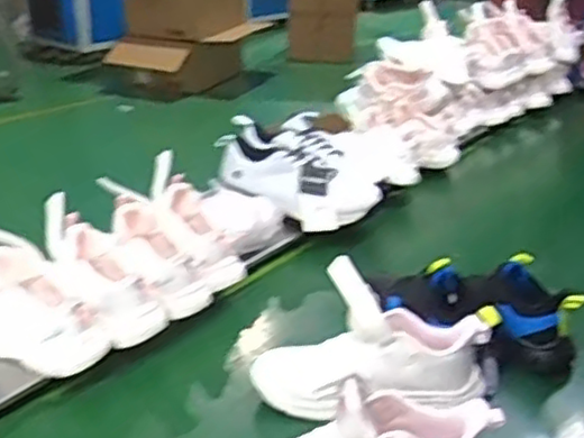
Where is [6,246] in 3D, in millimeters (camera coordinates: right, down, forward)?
(-347, 33, 935)

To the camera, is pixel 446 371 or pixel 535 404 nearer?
pixel 446 371

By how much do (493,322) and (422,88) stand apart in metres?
0.860

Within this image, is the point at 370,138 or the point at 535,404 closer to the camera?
the point at 535,404

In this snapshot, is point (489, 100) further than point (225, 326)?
Yes

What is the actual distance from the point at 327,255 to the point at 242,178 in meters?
0.208

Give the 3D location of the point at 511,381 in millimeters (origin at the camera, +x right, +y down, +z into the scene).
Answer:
(296, 219, 1000)

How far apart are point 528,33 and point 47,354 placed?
1.791 m

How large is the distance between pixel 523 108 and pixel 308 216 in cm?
111.9

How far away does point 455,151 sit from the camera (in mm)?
1695

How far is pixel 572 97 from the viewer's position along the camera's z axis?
2661 millimetres

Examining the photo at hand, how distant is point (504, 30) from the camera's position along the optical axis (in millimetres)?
2135

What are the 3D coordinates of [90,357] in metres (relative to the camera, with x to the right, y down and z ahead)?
(-0.237, 0.163, 0.901)

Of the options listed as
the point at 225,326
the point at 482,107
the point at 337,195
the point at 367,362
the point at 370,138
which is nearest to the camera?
the point at 367,362

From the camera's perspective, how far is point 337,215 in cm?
131.4

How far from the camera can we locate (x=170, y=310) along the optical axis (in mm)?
1013

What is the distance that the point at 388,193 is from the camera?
4.909ft

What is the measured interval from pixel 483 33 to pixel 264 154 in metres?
1.039

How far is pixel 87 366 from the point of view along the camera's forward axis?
902 millimetres

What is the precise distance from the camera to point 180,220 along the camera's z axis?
1103 millimetres

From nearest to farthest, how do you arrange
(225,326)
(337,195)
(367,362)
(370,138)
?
(367,362), (225,326), (337,195), (370,138)

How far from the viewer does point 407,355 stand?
2.816 feet

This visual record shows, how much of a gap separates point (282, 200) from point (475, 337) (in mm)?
531
